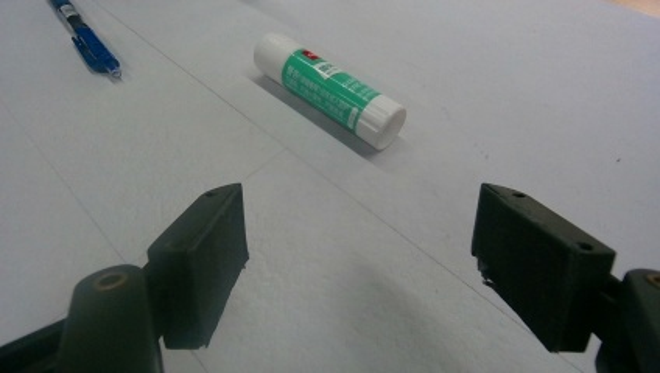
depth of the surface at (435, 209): 0.165 m.
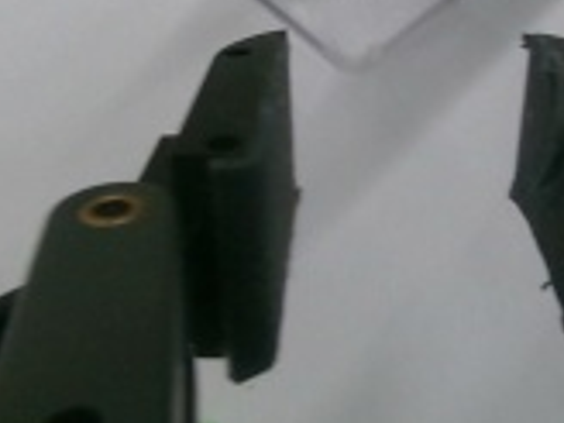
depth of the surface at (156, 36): 0.216 m.
